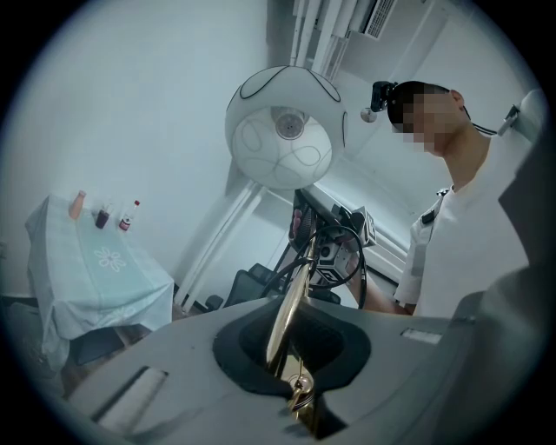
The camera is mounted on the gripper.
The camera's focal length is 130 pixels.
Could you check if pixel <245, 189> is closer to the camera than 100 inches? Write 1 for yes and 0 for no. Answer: 1
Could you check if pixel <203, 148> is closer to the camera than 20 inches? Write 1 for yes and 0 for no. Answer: 0
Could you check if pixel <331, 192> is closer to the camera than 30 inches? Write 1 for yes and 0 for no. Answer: 0
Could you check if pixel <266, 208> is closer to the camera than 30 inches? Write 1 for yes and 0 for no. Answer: 0
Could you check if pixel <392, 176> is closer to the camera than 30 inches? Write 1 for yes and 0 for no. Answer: 0
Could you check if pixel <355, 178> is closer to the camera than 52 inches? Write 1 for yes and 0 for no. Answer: 0
